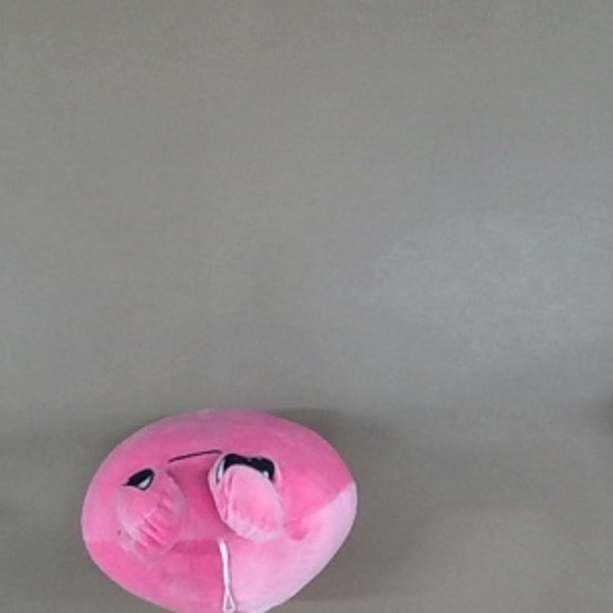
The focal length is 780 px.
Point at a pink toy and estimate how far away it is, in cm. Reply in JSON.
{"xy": [218, 509], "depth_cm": 44.1}
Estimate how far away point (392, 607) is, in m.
0.63
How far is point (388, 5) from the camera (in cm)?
59.2
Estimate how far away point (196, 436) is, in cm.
49.1
